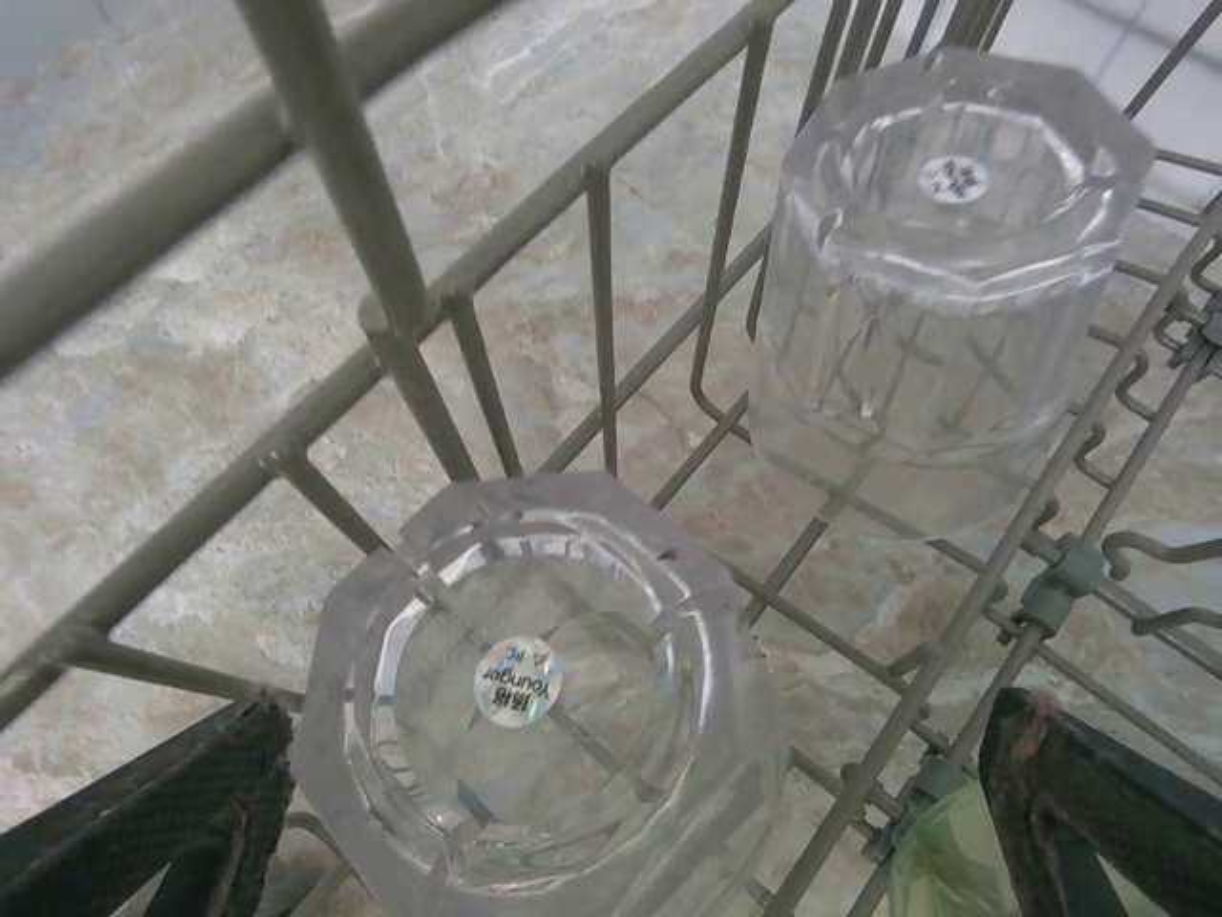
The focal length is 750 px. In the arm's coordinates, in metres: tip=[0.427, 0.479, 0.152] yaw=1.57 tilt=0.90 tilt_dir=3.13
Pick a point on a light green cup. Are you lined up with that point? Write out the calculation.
Light green cup: at (946, 870)
Going straight down, the gripper lands at: (633, 736)
Error right in the picture ≈ 0.075 m
Error up in the picture ≈ -0.021 m
Picture right, in the arm's axes = (cos(yaw), sin(yaw)) = (cos(1.57), sin(1.57)) = (0.001, 1.000)
Picture up, in the arm's axes = (-sin(yaw), cos(yaw)) = (-1.000, 0.001)
Move = error right · picture right + error up · picture up = 0.075 · (0.001, 1.000) + (-0.021) · (-1.000, 0.001) = (0.021, 0.075) m
New position = tip + move = (0.427, 0.479) + (0.021, 0.075) = (0.448, 0.554) m
Distance to move = √(0.021² + 0.075²) = 0.078 m
Lined up (within 0.02 m)? 0.078 ≥ 0.02, so no
